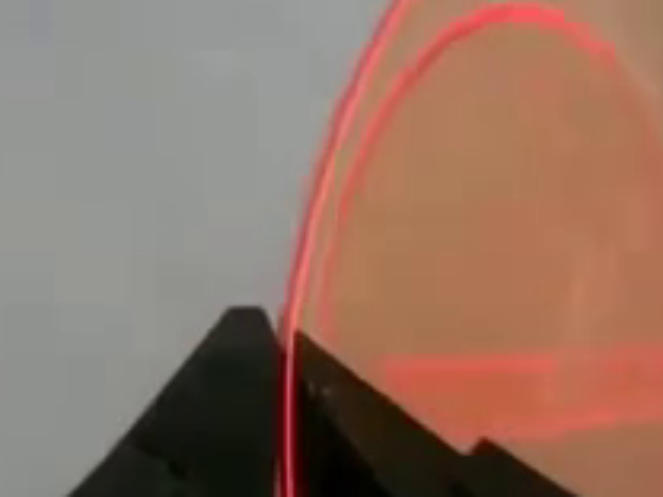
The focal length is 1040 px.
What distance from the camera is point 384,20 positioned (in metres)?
0.254

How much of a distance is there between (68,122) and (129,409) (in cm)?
7.5

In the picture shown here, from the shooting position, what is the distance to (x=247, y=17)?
0.259m

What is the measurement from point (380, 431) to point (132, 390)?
0.585 ft

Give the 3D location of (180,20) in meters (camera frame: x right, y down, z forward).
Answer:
(-0.039, -0.059, 0.261)

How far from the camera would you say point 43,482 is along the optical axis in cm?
24.8

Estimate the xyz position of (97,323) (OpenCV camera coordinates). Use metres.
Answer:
(-0.058, 0.019, 0.252)

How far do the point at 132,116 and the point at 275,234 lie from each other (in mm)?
49

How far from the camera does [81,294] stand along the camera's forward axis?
0.832 ft

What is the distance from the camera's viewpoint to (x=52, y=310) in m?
0.254

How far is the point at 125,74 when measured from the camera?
26.1cm

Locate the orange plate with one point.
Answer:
(575, 240)

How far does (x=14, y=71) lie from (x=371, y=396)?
0.207m

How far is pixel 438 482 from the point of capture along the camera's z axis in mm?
71

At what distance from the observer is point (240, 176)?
25.3cm
